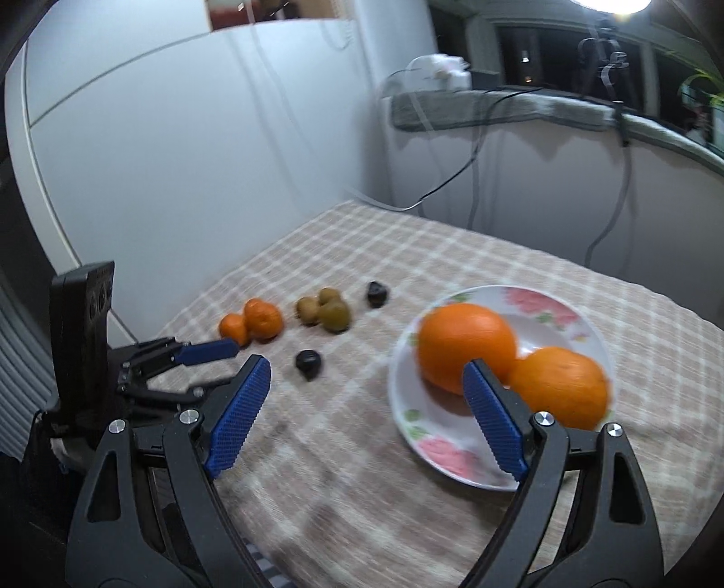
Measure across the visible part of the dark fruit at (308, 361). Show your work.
Real span ≈ 2.5 cm
Endpoints: (300, 352), (319, 373)
Span in pixels = sqrt((319 - 300)^2 + (373 - 352)^2) = 28 px
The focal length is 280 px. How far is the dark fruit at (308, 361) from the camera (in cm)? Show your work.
Distance from the camera = focal length * real span / span in pixels = 280 * 2.5 / 28 = 25.0 cm
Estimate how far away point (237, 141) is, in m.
0.359
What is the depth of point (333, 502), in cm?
14.6
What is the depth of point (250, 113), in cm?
35.3
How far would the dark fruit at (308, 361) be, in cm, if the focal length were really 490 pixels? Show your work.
Distance from the camera = focal length * real span / span in pixels = 490 * 2.5 / 28 = 43.8 cm
